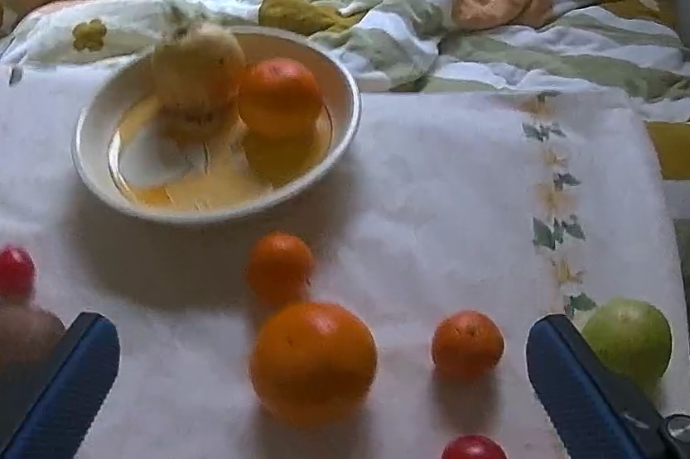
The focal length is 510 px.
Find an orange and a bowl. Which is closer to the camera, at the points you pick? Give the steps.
Orange: pixel (316, 356), depth ≈ 20.5 cm
Bowl: pixel (127, 87), depth ≈ 37.9 cm
Compare the depths: 20.5 < 37.9
Closer to the camera: orange
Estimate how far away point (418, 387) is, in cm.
23.9
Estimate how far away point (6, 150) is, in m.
0.369
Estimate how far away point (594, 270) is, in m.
0.278
